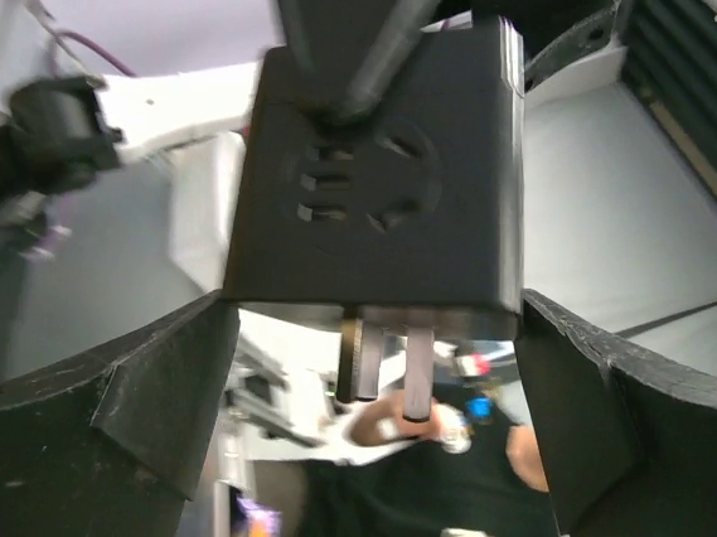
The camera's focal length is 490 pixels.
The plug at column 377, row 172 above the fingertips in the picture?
yes
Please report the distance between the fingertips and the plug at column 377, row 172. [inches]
2.2in
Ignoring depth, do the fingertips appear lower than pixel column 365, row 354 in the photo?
no
